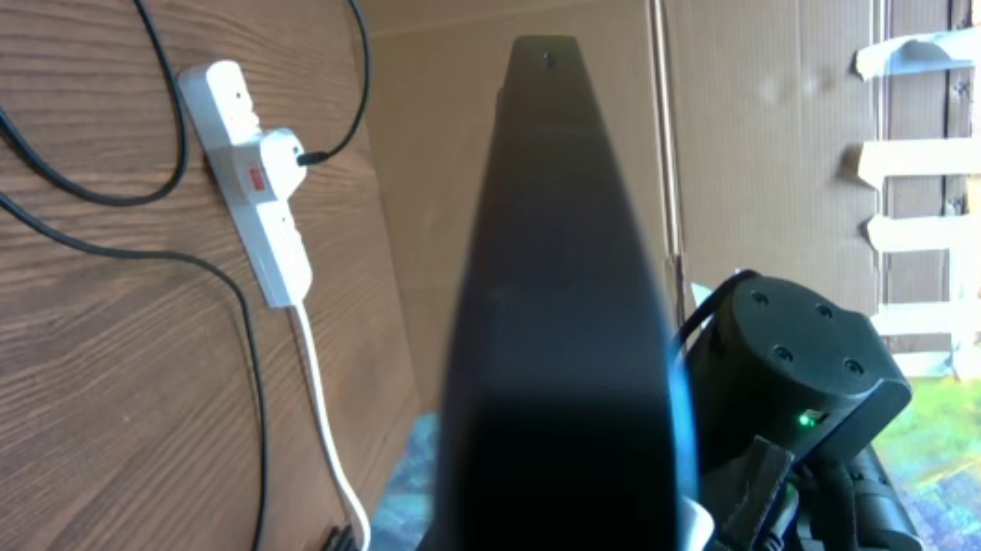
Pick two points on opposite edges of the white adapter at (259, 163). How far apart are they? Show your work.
Real size: about 20.0 cm
Opposite edges: (218, 63), (310, 285)
Apparent size = sqrt((310 - 218)^2 + (285 - 63)^2) = 240 px
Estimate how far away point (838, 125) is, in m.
0.86
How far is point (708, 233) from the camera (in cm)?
91.7
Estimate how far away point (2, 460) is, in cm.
27.0
